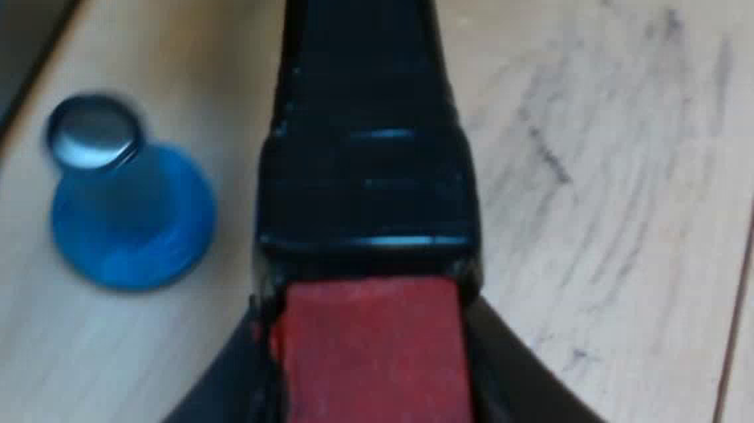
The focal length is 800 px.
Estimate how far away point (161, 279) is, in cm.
24.7
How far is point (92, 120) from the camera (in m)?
0.202
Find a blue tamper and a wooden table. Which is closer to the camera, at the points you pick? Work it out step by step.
Blue tamper: at (129, 190), depth: about 21.2 cm
Wooden table: at (595, 105), depth: about 29.4 cm
Depths: 21.2 < 29.4
Closer to the camera: blue tamper
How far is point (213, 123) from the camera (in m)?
0.280
